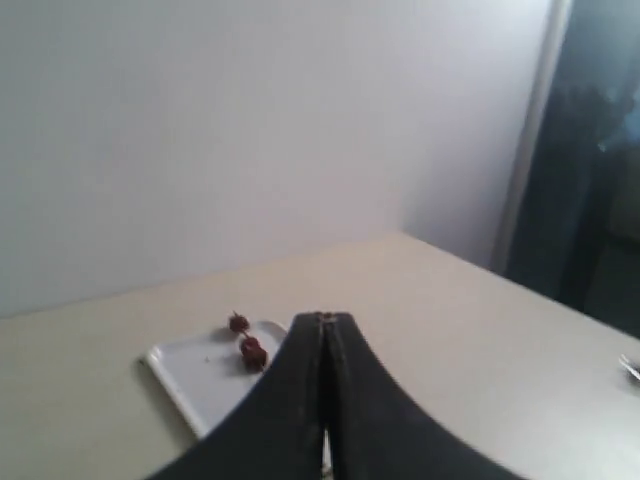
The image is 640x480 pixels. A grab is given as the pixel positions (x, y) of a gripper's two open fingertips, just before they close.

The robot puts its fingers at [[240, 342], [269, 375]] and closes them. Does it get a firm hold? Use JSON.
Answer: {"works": true}

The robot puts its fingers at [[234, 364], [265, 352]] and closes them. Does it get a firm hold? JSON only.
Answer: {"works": true}

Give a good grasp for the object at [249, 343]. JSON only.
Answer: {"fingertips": [[234, 372], [270, 348]]}

